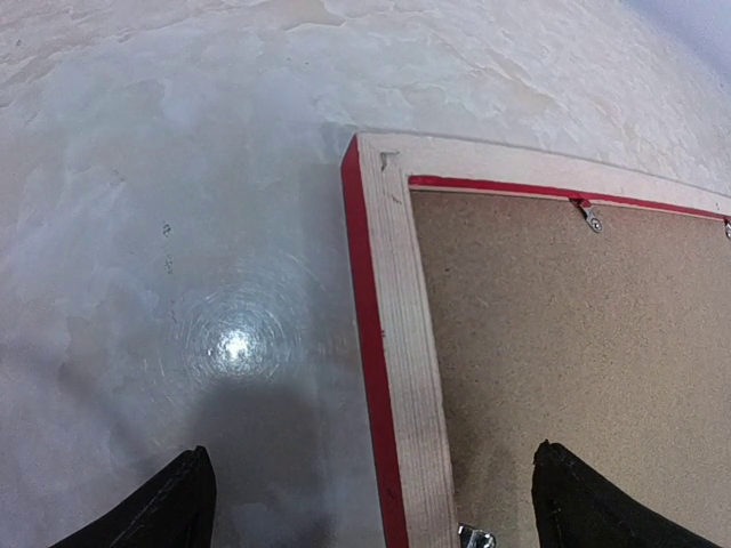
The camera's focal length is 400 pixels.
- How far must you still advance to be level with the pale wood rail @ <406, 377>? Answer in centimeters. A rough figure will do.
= 2
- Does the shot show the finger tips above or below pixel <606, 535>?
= Above.
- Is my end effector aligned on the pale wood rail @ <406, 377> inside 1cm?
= No.
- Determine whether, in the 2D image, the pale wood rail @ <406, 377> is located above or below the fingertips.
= Above.
